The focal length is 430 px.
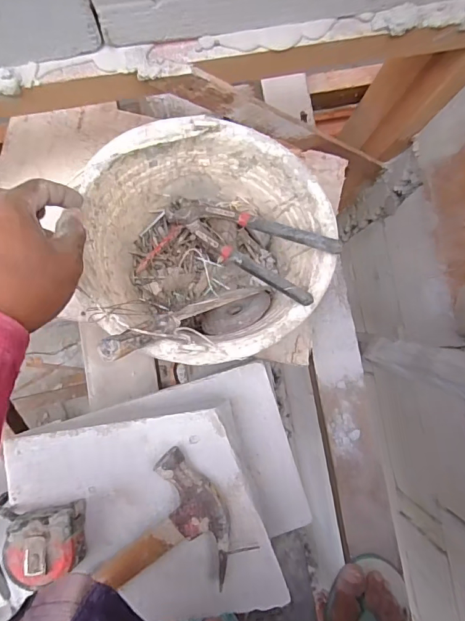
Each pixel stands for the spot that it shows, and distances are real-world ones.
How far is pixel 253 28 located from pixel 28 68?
198 millimetres

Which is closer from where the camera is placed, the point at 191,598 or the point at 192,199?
the point at 191,598

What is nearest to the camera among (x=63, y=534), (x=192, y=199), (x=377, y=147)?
(x=63, y=534)

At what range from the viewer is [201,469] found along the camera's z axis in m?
0.424

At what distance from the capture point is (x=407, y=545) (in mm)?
972

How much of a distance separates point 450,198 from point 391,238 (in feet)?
0.717

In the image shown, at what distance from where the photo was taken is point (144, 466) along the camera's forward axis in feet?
1.396

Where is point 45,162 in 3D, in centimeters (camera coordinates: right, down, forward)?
(-25.1, -19.7, 58.5)

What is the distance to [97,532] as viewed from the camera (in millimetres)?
417

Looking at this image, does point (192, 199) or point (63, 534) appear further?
point (192, 199)

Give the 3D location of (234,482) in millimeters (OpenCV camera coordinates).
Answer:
(2, 170, 418)

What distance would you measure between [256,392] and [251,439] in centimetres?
5.5

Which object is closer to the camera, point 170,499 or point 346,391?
point 170,499

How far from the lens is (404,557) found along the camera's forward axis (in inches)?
39.54

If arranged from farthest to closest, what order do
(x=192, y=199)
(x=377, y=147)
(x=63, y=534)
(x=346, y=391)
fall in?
(x=377, y=147) → (x=346, y=391) → (x=192, y=199) → (x=63, y=534)

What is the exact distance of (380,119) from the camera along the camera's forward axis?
0.680m

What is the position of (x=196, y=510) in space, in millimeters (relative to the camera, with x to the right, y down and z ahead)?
(-34, 186, 394)

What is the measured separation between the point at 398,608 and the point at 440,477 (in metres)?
0.283

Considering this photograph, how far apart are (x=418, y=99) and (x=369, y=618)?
67.1cm

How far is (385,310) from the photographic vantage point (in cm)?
86.8

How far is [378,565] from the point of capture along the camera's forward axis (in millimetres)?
568

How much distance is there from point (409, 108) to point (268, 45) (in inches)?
11.52

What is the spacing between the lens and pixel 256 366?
0.510 meters
